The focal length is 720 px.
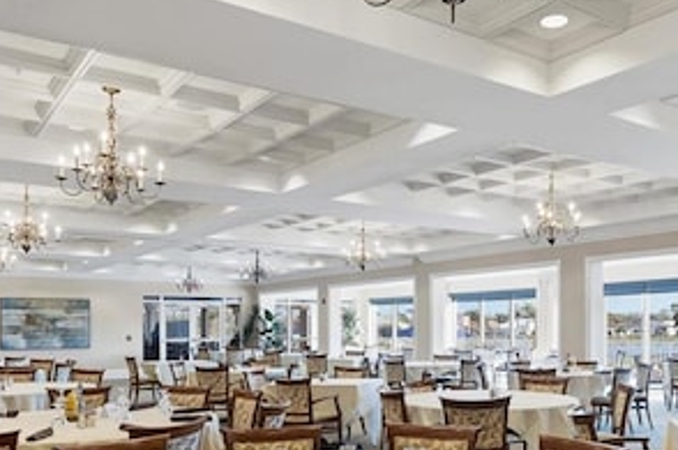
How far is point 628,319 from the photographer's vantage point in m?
15.2

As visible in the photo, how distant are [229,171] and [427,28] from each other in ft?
14.7

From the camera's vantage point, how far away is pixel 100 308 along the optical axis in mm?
21231

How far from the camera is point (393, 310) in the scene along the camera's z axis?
20.9 meters

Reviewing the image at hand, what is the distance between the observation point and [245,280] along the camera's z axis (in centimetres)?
2192

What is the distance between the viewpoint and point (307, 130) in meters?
7.45

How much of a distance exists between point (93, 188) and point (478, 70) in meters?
3.64

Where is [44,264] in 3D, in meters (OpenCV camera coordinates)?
(-7.26, 1.08, 18.97)

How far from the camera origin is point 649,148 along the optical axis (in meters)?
6.58

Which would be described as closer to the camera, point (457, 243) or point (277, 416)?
point (277, 416)

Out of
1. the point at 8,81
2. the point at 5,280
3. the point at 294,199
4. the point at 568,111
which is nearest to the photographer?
the point at 568,111

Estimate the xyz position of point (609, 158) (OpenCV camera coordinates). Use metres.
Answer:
(2.66, -0.64, 6.90)

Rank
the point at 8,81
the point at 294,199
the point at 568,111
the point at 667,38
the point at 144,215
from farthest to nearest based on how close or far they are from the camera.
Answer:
the point at 144,215 → the point at 294,199 → the point at 8,81 → the point at 568,111 → the point at 667,38

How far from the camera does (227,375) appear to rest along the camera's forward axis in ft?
30.7

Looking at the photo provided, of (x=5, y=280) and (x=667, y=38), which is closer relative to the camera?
(x=667, y=38)

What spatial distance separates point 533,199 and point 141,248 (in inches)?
298

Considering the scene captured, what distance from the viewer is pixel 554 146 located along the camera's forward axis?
649 cm

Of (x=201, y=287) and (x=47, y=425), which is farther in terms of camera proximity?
(x=201, y=287)

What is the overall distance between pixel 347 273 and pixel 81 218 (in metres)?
7.92

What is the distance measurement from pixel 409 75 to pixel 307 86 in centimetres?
71

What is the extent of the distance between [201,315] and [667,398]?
1505 cm

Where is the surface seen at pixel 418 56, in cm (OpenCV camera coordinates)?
(51, -102, 458)

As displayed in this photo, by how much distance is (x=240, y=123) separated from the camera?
294 inches
